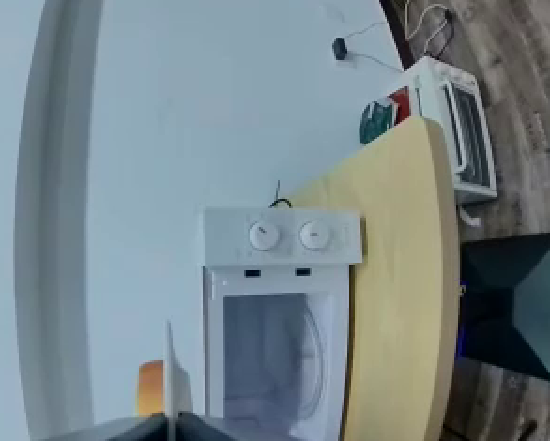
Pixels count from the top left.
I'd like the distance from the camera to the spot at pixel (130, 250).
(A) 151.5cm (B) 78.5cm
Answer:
B
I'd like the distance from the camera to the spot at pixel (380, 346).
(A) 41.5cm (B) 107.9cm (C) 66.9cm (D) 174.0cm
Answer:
A
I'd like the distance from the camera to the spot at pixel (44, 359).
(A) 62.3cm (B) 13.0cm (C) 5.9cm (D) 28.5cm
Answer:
A
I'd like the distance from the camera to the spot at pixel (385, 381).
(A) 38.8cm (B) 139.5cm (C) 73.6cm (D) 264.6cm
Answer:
A
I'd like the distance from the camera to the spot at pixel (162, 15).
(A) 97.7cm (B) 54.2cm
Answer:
A
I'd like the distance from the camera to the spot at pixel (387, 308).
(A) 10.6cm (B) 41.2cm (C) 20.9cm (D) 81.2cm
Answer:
B
